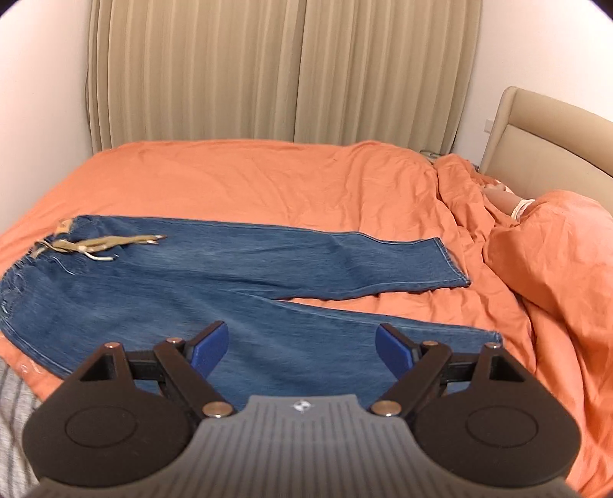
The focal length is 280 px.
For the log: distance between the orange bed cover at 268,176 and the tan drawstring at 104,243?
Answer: approx. 528 mm
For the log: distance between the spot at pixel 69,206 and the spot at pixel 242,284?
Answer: approx. 605 mm
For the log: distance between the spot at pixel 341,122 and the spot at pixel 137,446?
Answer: approx. 1856 mm
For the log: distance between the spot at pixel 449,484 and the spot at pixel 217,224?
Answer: approx. 637 mm
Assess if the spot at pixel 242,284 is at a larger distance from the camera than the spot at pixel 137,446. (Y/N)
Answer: Y
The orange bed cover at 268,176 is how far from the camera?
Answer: approx. 862 mm
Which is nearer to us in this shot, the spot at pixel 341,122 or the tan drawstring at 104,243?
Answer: the tan drawstring at 104,243
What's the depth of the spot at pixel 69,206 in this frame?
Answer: approx. 606 mm
